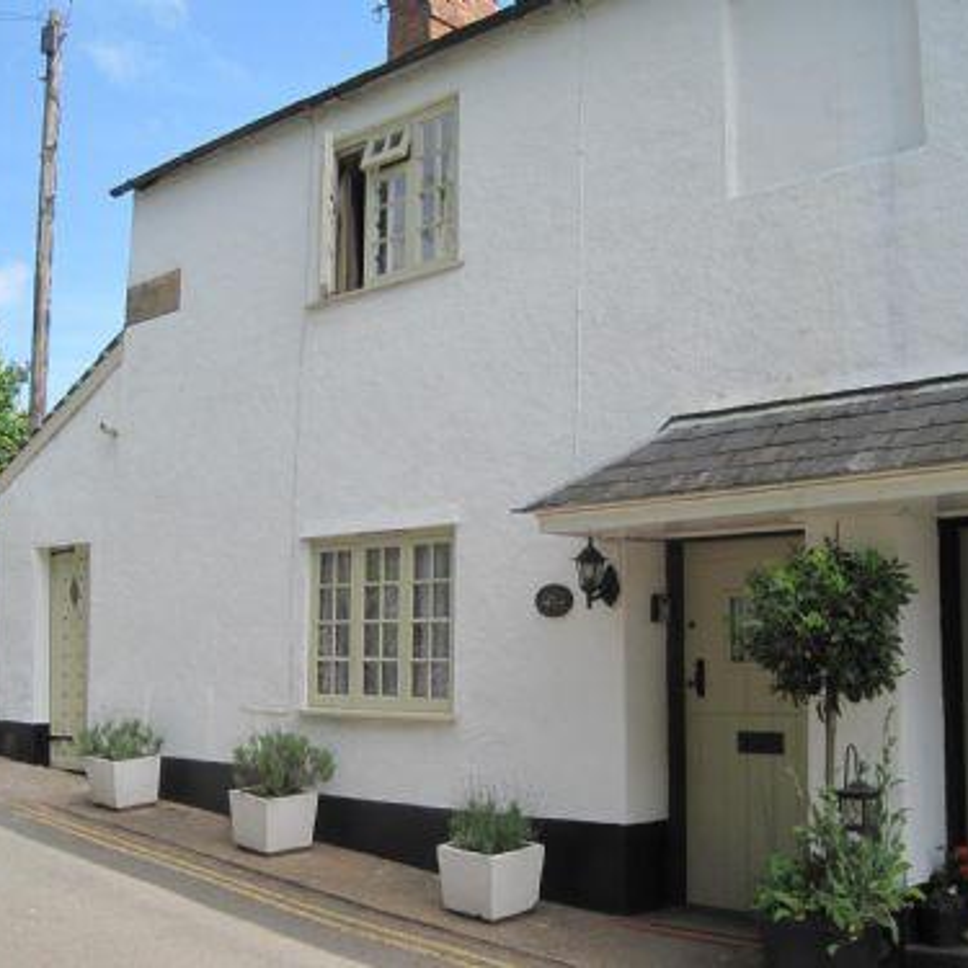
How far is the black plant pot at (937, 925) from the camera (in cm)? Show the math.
Opposite edges: (917, 925), (963, 925)
Real size ≈ 23.3 cm
Size in pixels = 963 − 917 = 46 px
Focal length ≈ 1290 px
Depth = focal length × real size ÷ size in pixels = 1290 × 23.3 ÷ 46 = 653.4 cm
